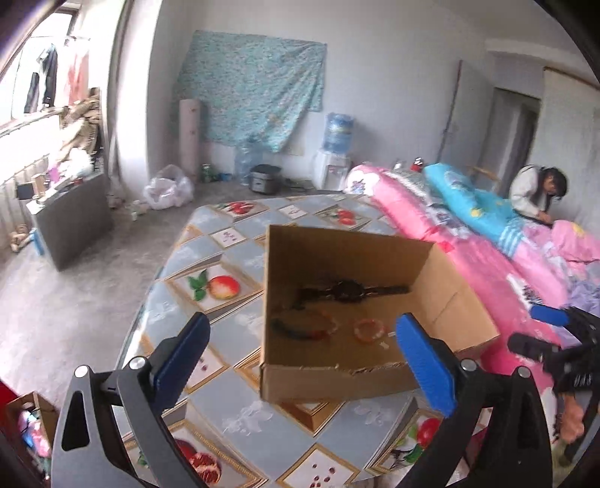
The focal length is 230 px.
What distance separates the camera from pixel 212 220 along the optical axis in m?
0.53

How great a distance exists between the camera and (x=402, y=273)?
413mm

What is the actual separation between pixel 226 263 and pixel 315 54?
211.8 centimetres

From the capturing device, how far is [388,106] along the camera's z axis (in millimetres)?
1850

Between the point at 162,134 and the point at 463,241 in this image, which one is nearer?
the point at 463,241

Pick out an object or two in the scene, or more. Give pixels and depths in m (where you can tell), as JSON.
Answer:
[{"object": "multicoloured bead bracelet", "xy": [304, 329]}, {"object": "water dispenser", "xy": [336, 150]}, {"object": "pink-orange bead bracelet", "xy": [369, 330]}, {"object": "fruit-patterned table", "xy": [233, 379], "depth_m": 0.245}, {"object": "grey cabinet", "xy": [71, 218]}, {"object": "person", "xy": [536, 192]}]

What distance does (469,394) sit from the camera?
4.8 cm

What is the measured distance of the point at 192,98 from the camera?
5.139 ft

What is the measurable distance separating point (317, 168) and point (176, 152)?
1353mm

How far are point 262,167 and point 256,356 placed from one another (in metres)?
1.82

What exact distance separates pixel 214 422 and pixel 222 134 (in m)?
2.17

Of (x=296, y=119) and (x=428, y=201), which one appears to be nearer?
(x=428, y=201)

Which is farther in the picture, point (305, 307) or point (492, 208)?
point (492, 208)

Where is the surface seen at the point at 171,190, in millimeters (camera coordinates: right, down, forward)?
(-922, -445, 1424)

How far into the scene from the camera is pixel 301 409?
8.97 inches

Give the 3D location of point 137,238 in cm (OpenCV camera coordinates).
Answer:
(-100.1, -8.5, 116.3)

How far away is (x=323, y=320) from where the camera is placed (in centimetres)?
34.2

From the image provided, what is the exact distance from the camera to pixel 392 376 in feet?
0.66
